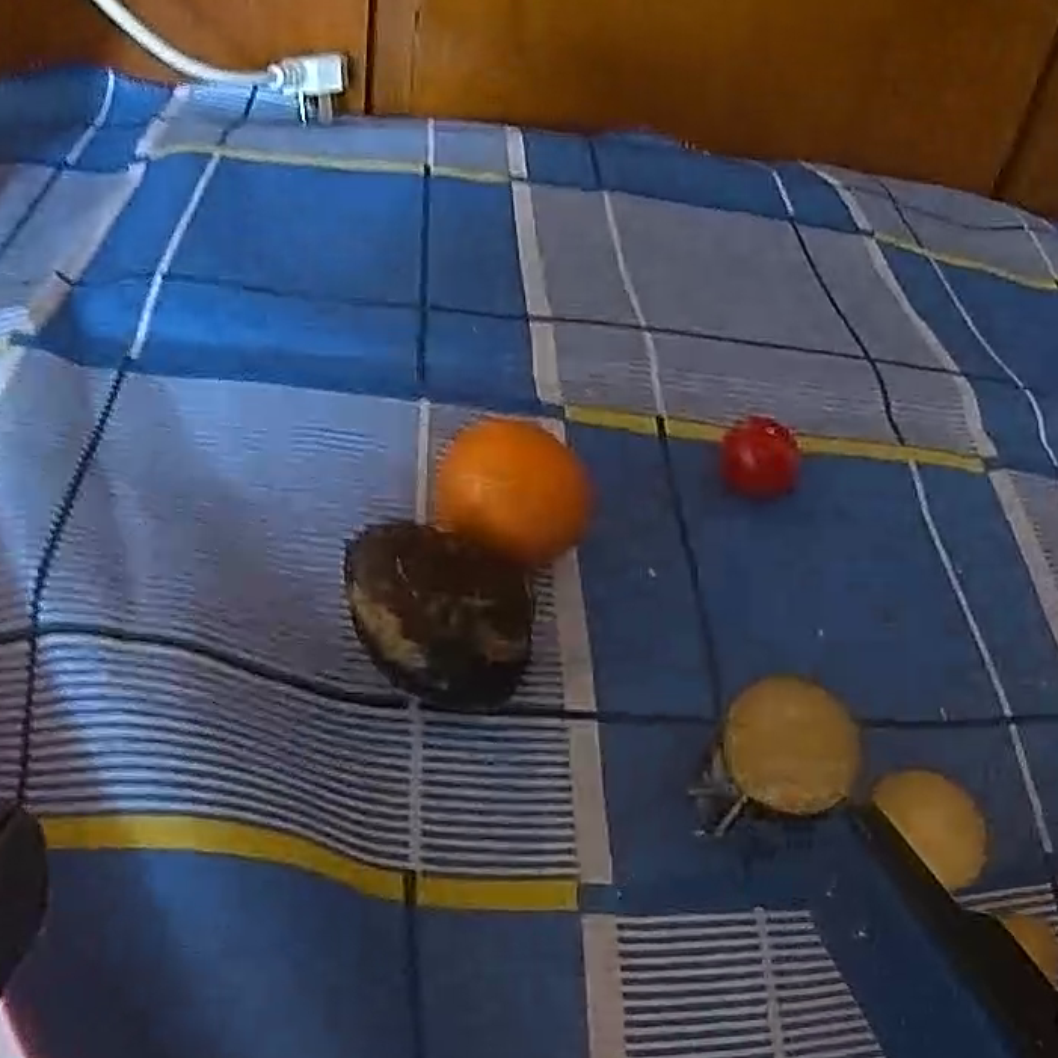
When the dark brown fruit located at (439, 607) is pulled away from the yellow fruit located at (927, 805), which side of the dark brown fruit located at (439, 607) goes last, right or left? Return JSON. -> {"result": "right"}
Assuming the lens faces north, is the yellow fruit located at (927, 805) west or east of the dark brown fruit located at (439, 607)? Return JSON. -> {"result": "east"}
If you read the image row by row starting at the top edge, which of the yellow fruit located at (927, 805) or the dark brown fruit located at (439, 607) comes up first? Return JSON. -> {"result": "the dark brown fruit"}
